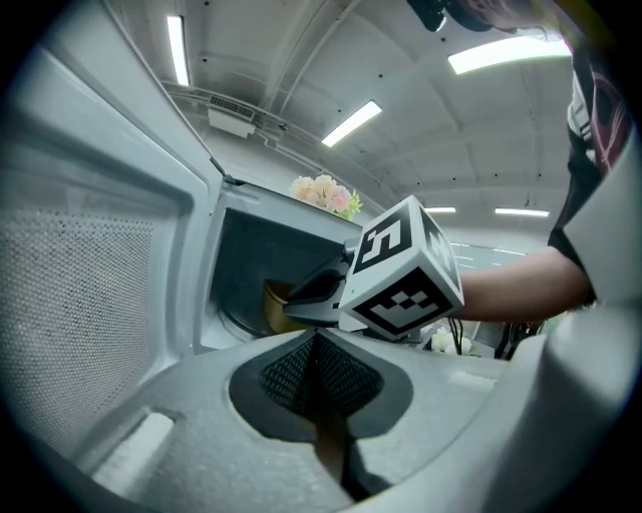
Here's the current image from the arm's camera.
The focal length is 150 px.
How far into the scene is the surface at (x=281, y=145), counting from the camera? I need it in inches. 104.0 in
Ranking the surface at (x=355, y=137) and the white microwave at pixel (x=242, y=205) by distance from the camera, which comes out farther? the surface at (x=355, y=137)
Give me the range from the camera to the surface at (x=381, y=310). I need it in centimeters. 9.2 cm
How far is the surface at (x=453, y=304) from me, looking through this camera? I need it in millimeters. 77 mm
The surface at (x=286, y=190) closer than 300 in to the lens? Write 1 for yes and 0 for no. 1
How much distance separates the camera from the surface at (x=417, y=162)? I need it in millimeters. 2968 mm
